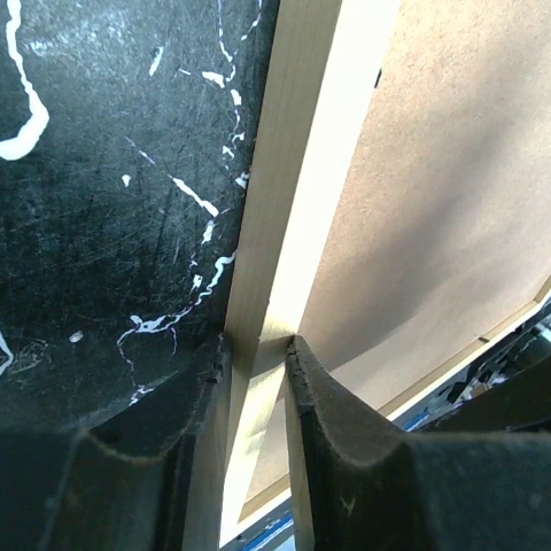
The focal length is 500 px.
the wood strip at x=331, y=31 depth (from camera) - 86 millimetres
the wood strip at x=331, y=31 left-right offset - 14 millimetres to the right
